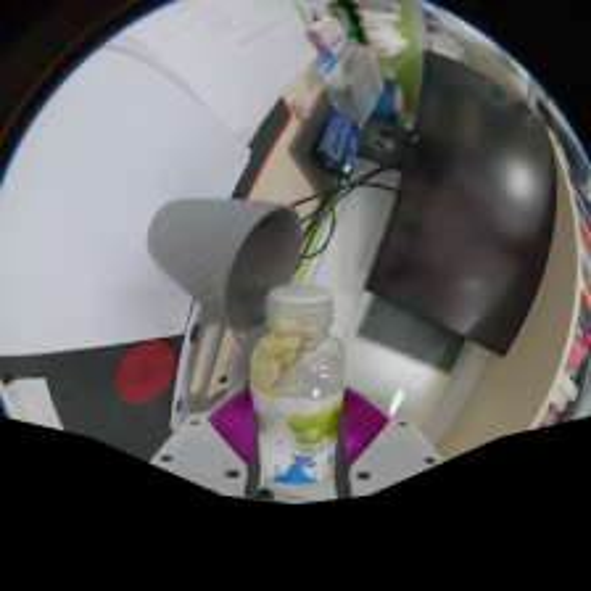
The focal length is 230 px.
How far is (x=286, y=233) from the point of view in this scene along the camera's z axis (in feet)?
0.528

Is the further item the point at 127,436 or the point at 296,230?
the point at 127,436

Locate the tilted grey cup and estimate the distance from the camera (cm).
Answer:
(222, 257), 10.0 cm

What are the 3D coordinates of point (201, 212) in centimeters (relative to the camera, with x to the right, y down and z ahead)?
(-5.5, -4.7, 11.9)

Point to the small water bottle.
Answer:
[302, 397]

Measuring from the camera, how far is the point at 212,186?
7.31 inches

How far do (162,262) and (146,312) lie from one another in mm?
67

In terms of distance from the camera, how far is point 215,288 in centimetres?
10.5

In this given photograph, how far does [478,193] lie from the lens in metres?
0.246

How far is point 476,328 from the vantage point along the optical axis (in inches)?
11.72

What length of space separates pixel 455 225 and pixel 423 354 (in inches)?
10.02

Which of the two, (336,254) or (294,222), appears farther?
(336,254)

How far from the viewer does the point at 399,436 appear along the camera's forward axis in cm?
7.7

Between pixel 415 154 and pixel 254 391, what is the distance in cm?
38.2

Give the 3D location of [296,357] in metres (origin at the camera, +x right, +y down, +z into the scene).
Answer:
(0.000, 0.029, 0.104)

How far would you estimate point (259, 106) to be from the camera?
17.8 centimetres

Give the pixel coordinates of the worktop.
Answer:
(93,331)

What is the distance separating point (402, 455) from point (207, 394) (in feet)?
1.111

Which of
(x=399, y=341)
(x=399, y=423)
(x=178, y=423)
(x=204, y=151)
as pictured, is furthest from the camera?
(x=399, y=341)

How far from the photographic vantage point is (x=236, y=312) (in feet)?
0.492
